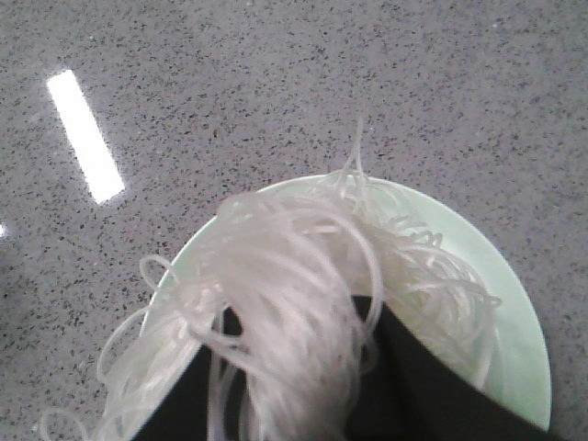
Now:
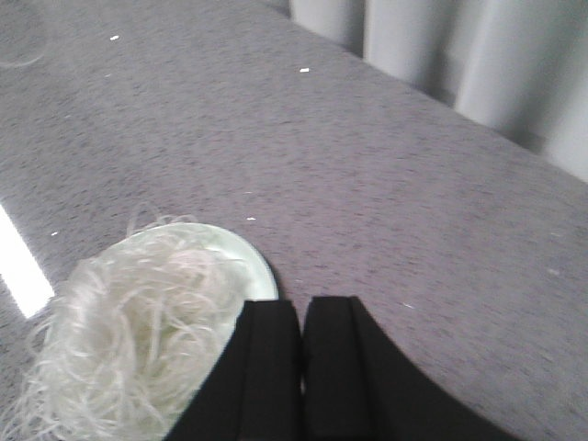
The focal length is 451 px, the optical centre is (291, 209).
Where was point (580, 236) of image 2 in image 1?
out of view
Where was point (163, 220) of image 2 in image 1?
[321, 159]
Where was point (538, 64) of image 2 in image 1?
out of view
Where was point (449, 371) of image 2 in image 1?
out of view
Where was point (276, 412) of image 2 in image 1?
on the gripper
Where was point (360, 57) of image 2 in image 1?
out of view
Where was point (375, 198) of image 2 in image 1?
out of view
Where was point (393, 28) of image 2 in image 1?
out of view
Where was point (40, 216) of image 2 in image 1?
[140, 121]
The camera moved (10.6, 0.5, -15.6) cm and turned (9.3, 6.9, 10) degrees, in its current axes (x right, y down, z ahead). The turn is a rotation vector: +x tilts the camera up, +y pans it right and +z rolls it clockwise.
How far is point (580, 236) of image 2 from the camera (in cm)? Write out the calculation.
Match in image 1: out of view, so can't triangulate
Depth by eye ≈ 37.9 cm
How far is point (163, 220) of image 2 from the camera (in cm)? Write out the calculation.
Match in image 1: (321, 159)
Lens distortion: small
Corrected for the turn = (321, 159) rotated by (-9.3, -6.9, -10) degrees = (264, 232)
Parallax in x = 264 − 163 = 101 px
Pixels from centre = 264 − 291 = -27 px
Depth = (focal length × move right − pixels from centre × move ahead) ÷ parallax = (451 × 10.6 − (-27) × (-15.6)) ÷ 101 = (4780.6 − 421.2) ÷ 101 = 4359.4 ÷ 101 = 43.2 cm
